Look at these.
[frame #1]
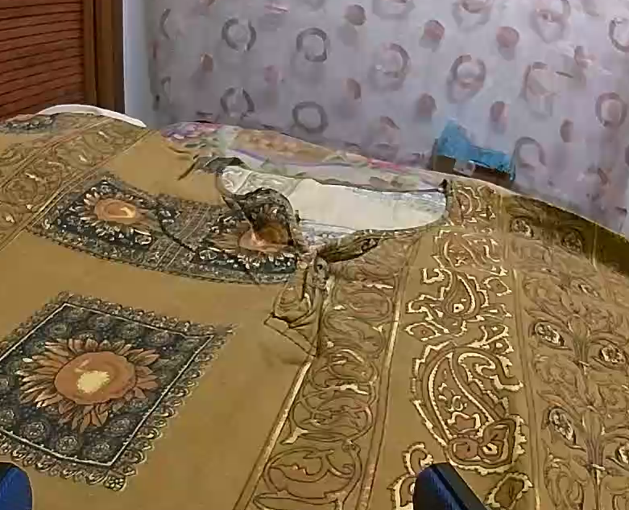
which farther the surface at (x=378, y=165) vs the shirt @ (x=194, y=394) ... The surface at (x=378, y=165).
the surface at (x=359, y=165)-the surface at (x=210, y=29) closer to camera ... The surface at (x=359, y=165).
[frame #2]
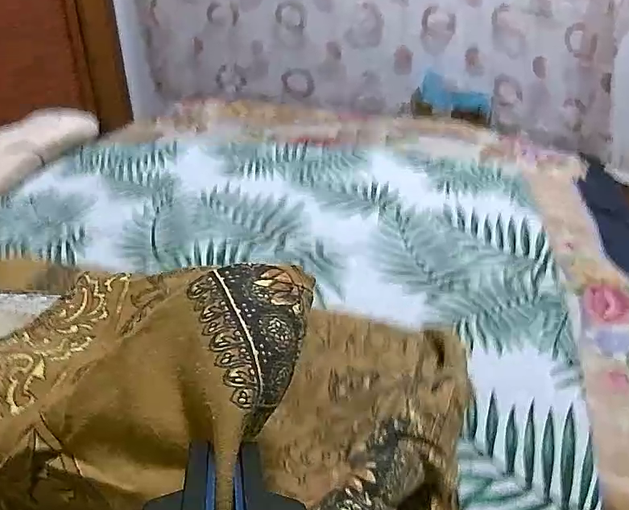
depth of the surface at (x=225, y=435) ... 0.108 meters.
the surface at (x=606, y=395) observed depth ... 0.579 meters.
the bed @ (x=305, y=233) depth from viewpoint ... 0.399 meters.
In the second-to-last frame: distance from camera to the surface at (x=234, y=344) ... 0.270 meters.
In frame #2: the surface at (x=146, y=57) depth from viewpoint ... 2.219 meters.
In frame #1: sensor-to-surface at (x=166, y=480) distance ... 0.188 meters.
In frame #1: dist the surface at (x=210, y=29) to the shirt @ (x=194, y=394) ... 2.039 meters.
